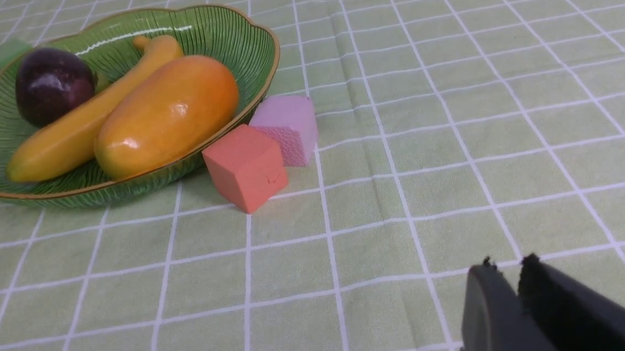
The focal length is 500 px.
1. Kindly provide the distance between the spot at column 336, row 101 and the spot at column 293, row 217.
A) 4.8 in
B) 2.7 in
A
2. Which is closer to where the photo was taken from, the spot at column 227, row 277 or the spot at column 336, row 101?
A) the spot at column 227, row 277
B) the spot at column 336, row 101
A
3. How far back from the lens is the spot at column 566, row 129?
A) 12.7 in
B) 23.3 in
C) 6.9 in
A
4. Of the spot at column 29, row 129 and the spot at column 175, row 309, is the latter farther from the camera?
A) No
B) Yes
A
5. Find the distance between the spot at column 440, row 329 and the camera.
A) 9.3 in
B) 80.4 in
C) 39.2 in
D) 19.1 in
A
